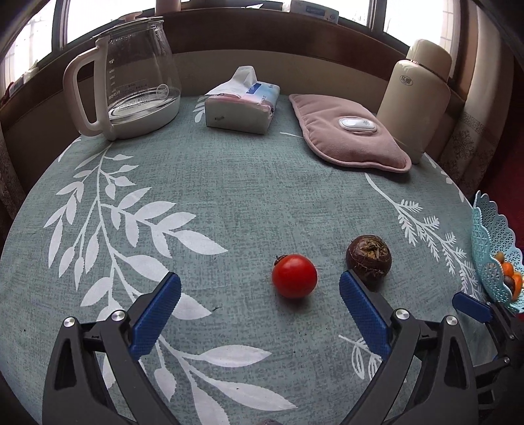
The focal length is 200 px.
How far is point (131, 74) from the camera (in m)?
0.203
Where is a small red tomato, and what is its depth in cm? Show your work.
Position in the image: (293, 276)
Edge pixels: (271, 276), (317, 276)
Apparent span = 317 − 271 = 46 px
True span ≈ 2.9 cm
Depth = focal length × true span / apparent span = 200 × 2.9 / 46 = 12.6 cm
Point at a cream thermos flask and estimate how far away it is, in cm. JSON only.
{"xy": [415, 101], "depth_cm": 21.8}
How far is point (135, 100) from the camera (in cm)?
25.0
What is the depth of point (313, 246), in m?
0.156
